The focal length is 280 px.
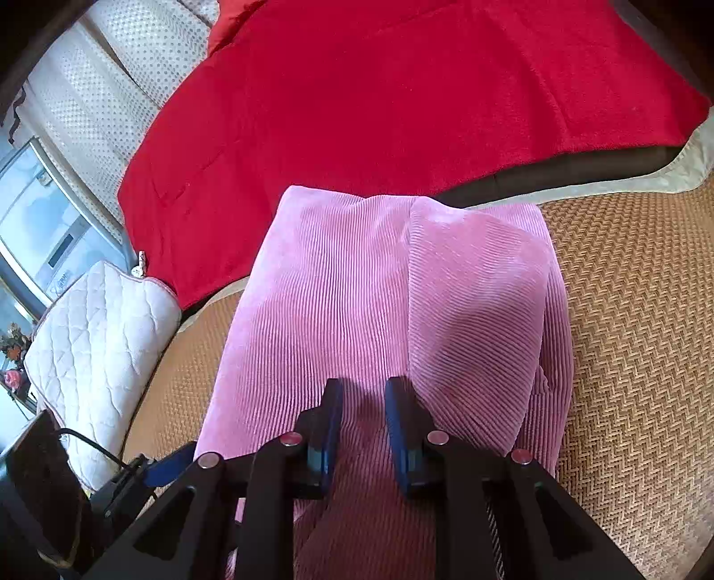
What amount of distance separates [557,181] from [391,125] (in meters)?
0.233

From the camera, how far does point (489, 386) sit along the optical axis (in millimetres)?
97

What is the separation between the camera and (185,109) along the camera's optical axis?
411 millimetres

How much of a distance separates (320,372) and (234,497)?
2.94 inches

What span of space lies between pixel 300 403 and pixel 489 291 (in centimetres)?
10.1

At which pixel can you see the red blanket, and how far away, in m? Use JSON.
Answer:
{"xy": [402, 98], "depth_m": 0.294}

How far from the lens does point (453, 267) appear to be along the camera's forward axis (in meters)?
0.132

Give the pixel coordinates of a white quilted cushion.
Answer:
(98, 339)

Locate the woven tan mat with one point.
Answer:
(634, 339)

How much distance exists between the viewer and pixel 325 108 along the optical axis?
34.0 cm

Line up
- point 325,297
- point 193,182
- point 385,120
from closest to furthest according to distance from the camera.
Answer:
point 325,297, point 385,120, point 193,182

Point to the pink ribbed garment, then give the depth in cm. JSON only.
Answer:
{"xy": [393, 312], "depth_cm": 13.9}

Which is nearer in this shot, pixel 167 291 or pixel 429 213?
pixel 429 213

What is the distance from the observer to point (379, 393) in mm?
120

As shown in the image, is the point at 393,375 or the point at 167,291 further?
the point at 167,291

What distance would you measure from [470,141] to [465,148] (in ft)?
0.042

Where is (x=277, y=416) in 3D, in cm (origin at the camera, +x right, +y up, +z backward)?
(-3.9, -4.8, -11.8)

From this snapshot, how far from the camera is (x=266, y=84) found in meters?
0.347

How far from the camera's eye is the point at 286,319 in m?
0.143

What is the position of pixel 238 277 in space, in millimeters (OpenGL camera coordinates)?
(-242, 67, -505)

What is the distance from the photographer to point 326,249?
0.559 ft
